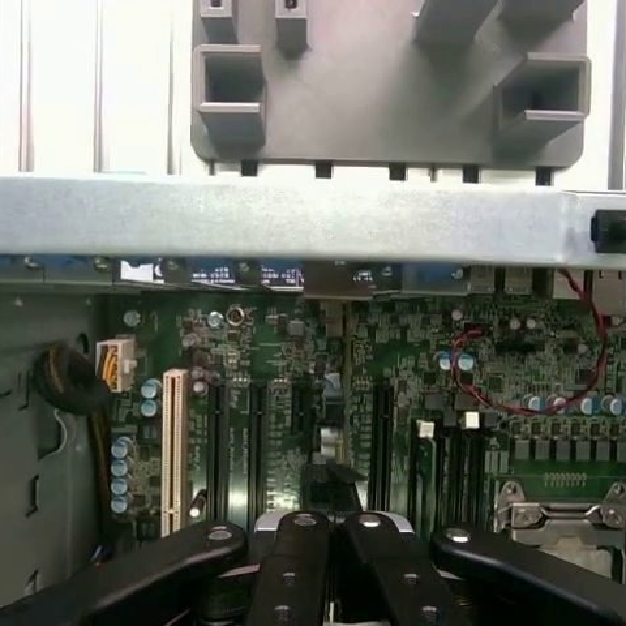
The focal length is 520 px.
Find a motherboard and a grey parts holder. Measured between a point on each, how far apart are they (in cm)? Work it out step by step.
Motherboard: pixel (411, 378), depth ~ 25.8 cm
Grey parts holder: pixel (390, 78), depth ~ 27.3 cm
Gap across the image ~ 15.8 cm
Depth gap = 27.3 - 25.8 = 1.5 cm
Distance = sqrt(gap across the image**2 + depth gap**2) = sqrt(15.8**2 + 1.5**2) = 15.9 cm
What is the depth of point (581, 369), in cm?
25.9
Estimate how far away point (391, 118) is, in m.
0.273
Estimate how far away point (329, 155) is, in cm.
27.3
